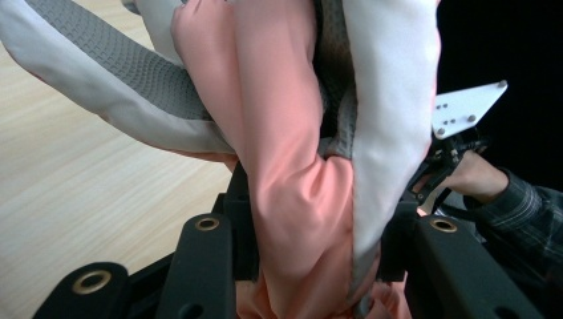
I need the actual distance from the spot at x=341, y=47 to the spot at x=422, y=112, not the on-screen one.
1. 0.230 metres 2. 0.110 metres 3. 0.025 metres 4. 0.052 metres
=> 3
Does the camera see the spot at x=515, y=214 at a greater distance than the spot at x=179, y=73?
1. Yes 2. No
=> 1
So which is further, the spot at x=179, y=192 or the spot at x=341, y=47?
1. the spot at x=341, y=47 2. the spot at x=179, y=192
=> 2
